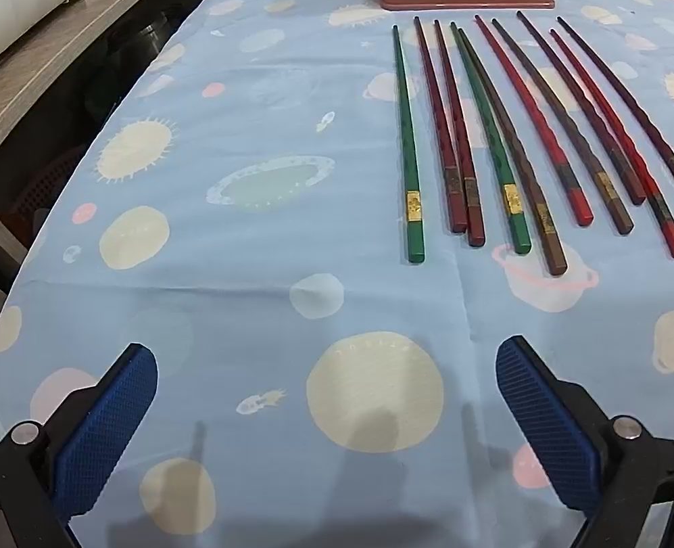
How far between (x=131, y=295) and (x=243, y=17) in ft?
1.096

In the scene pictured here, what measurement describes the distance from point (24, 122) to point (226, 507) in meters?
0.760

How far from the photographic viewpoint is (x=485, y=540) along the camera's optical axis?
0.123m

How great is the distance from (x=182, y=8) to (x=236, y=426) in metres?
0.833

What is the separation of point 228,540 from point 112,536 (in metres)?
0.055

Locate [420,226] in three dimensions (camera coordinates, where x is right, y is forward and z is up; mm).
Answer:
(40, 197, 22)

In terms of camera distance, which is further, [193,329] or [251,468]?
[193,329]

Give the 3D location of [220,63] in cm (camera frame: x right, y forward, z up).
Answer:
(-10.2, 32.1, 18.2)

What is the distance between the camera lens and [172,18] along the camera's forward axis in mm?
640

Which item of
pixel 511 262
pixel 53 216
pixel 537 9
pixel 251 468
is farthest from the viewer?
pixel 537 9

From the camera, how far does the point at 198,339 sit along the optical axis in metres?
0.185

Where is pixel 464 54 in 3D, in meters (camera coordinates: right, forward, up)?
(0.100, 0.274, 0.164)

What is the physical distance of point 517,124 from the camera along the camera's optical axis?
23.0 centimetres

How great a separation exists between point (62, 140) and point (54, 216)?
55.2cm

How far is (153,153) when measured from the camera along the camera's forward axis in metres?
0.266

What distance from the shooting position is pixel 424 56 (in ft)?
0.918

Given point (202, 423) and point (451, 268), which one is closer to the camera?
point (202, 423)

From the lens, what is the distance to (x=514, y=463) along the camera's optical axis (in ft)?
0.451

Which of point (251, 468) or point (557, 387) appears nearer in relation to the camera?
point (557, 387)

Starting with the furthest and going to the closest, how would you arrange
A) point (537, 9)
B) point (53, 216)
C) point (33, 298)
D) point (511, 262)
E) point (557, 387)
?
point (537, 9) > point (53, 216) > point (33, 298) > point (511, 262) > point (557, 387)

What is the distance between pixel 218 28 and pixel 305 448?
406 millimetres

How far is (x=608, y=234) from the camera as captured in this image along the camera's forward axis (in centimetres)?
18.1

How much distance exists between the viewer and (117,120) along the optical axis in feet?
0.989
